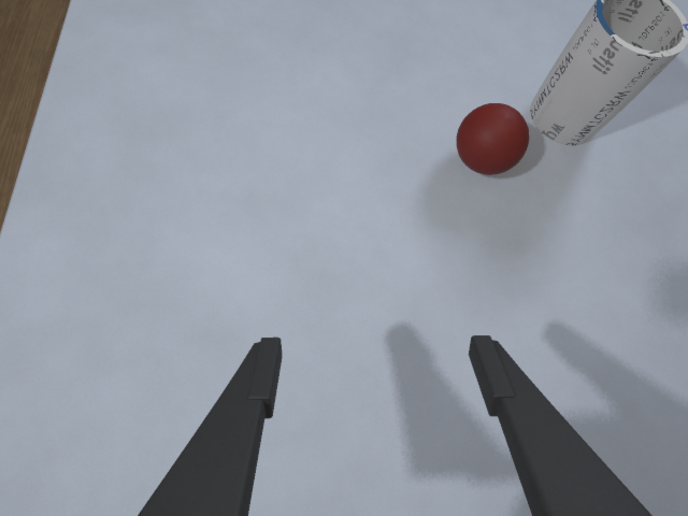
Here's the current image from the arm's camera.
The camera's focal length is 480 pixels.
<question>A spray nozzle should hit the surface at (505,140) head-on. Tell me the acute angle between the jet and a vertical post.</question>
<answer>37 degrees.</answer>
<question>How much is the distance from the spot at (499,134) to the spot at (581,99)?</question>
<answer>2.3 inches.</answer>
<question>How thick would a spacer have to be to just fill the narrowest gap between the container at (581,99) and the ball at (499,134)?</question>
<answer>1.1 inches.</answer>
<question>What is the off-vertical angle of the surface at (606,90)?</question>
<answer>1 degree.</answer>
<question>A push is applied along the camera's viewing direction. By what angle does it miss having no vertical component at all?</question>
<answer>67 degrees.</answer>
